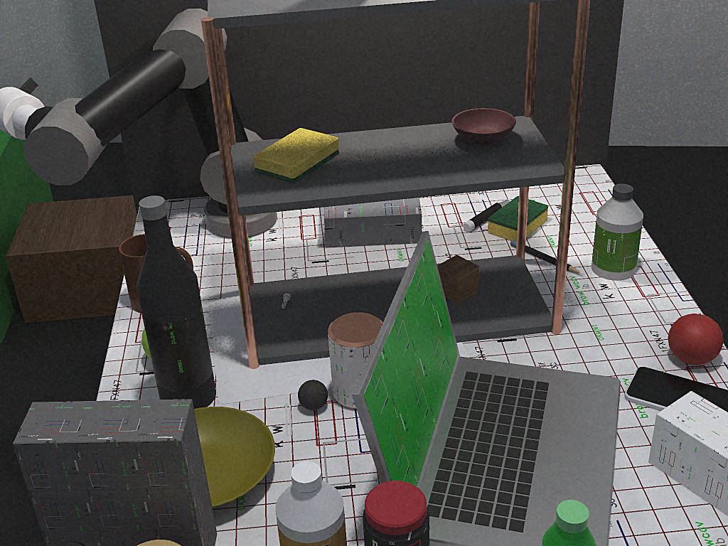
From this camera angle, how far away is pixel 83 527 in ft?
3.230

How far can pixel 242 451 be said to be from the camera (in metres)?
1.180

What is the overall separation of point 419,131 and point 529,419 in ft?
1.449

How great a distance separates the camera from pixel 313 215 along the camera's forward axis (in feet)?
5.538

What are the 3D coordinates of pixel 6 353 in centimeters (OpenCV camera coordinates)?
(-104.6, 23.6, 275.4)

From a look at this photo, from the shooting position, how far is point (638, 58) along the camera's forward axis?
353.1 centimetres

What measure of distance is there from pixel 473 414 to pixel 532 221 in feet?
1.610

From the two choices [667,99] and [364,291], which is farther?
[667,99]

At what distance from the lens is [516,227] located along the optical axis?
5.135 ft

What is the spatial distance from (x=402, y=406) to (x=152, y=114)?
849mm

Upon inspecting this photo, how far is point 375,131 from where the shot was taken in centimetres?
137.0

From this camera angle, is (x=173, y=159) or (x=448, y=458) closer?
(x=448, y=458)

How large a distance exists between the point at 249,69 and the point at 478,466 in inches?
33.37

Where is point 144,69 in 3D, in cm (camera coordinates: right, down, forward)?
(-33.6, -31.2, 144.6)

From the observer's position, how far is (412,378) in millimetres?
1112

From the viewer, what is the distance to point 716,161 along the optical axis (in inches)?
141.11

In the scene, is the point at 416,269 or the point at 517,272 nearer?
the point at 416,269

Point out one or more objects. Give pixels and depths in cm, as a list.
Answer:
- box (116,472): 94.0 cm
- bottle (310,510): 93.3 cm
